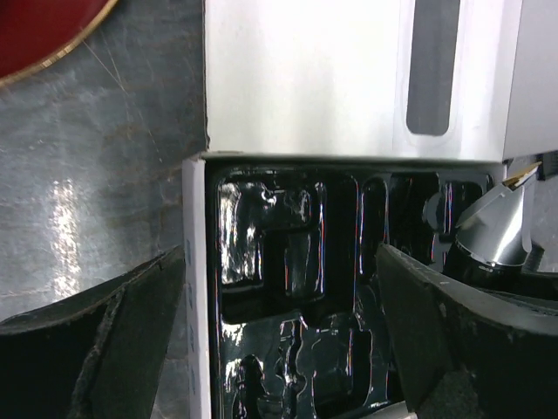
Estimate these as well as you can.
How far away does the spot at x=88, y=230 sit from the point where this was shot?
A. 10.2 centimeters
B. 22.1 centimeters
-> B
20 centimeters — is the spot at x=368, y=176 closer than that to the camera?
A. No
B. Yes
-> A
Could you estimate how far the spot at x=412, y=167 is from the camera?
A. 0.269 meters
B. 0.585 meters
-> A
